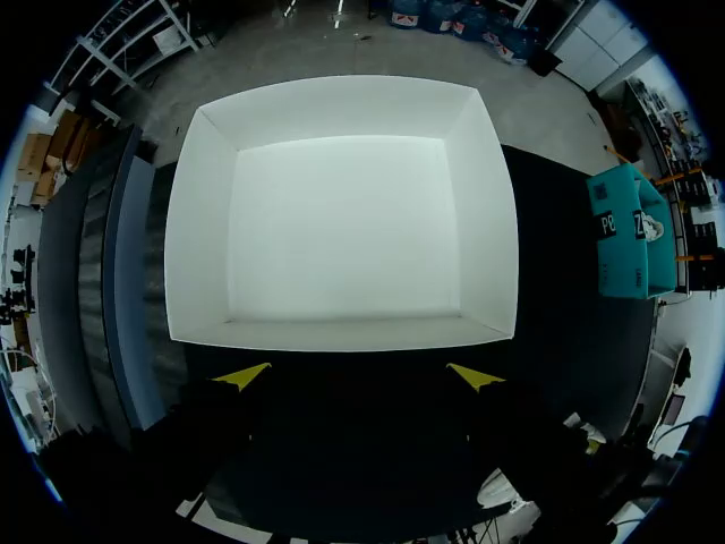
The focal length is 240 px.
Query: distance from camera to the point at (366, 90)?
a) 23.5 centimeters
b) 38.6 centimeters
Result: a
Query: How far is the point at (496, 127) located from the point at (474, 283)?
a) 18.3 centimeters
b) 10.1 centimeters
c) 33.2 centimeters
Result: c
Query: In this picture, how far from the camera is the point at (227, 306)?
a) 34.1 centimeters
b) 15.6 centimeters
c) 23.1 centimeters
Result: a
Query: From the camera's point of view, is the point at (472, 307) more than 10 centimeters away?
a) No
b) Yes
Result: b
